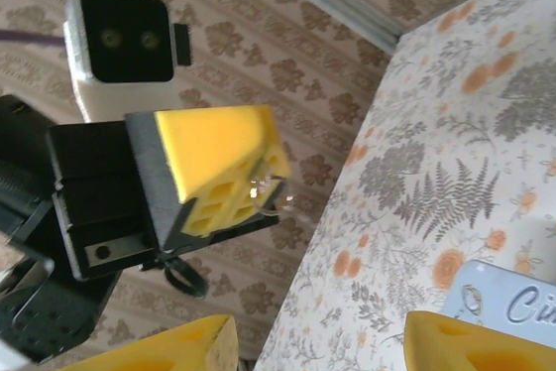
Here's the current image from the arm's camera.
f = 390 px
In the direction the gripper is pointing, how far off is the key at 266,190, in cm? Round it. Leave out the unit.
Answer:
7
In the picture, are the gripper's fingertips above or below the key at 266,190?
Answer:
below
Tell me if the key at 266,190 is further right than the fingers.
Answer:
nope
